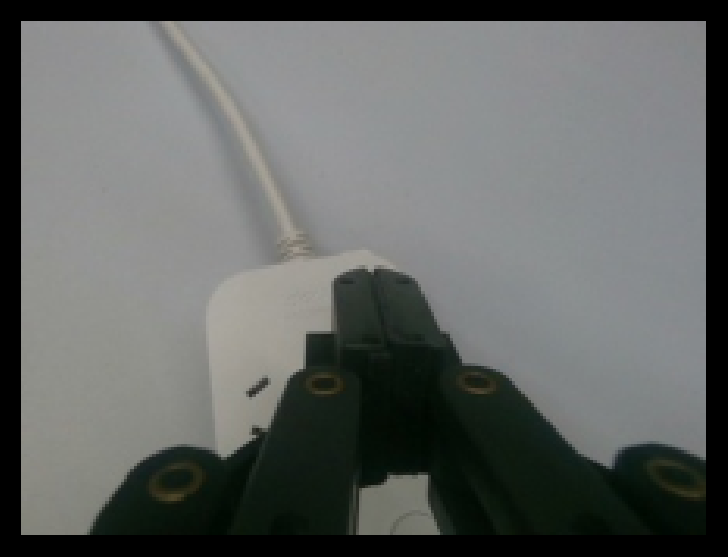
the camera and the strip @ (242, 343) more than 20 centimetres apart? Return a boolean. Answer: false
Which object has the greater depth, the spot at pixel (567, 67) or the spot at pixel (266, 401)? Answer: the spot at pixel (567, 67)
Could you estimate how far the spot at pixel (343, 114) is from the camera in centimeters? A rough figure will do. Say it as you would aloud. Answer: twenty-one centimetres
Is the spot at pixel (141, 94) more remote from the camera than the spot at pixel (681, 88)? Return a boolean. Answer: false
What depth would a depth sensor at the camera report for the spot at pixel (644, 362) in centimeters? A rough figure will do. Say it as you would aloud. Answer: eighteen centimetres
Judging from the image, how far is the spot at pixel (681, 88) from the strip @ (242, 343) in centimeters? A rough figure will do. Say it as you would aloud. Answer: twenty-five centimetres
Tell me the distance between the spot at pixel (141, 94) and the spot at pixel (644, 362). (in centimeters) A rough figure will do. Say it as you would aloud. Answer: twenty-four centimetres
